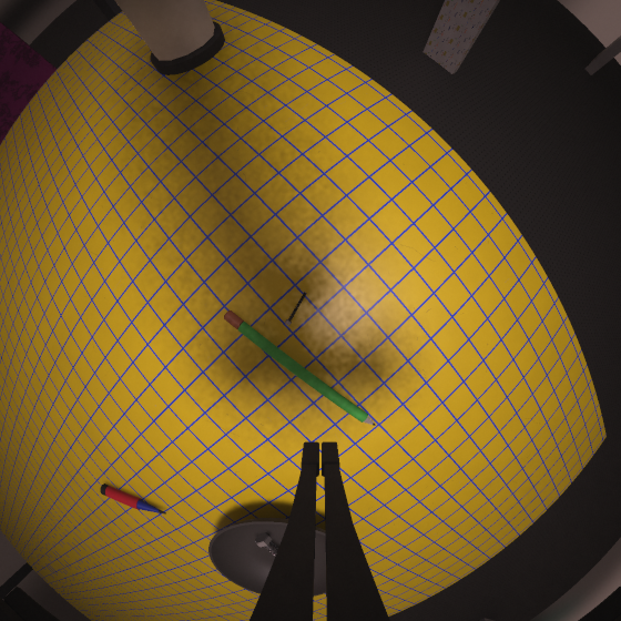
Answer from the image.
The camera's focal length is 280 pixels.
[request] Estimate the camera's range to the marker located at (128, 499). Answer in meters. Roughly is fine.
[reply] around 0.21 m
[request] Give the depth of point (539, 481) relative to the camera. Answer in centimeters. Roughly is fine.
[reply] around 22 cm
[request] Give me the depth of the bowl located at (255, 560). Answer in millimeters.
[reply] around 220 mm
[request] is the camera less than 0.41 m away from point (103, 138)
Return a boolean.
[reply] true
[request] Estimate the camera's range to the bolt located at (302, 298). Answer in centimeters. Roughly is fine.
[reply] around 21 cm
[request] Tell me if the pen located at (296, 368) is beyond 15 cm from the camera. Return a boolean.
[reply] true
